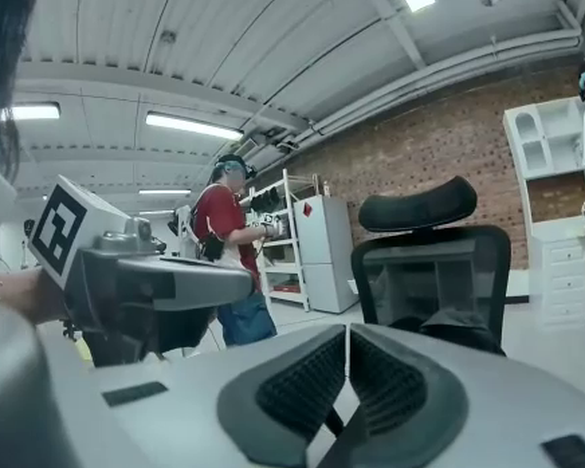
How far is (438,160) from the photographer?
5.611 ft

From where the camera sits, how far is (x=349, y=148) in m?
2.58

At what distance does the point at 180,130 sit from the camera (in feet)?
9.28

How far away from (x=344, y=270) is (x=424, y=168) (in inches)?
61.30

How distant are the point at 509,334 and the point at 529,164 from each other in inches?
56.63

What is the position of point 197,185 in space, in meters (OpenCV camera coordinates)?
(-2.464, -1.203, 5.181)

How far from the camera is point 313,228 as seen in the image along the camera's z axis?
2492mm

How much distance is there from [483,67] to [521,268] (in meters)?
2.12

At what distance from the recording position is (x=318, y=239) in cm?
243.9

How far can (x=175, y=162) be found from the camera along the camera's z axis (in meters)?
3.57

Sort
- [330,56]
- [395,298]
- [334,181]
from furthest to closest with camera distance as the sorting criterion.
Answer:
[334,181] → [330,56] → [395,298]

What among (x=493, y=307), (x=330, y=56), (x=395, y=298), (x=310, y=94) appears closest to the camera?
(x=493, y=307)

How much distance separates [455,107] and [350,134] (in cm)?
139.6

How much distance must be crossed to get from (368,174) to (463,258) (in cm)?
216.1

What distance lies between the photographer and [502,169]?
1207 millimetres

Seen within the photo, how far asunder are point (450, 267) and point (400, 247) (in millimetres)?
177

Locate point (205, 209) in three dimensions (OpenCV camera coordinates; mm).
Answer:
(-443, -119, 1043)

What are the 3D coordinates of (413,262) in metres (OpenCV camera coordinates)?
(0.387, 0.097, 0.574)

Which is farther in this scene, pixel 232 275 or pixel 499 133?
pixel 499 133

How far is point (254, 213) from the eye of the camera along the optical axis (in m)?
3.56

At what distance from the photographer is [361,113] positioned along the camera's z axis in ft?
6.91

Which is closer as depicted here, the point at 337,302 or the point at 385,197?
the point at 385,197

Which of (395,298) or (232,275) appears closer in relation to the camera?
(232,275)
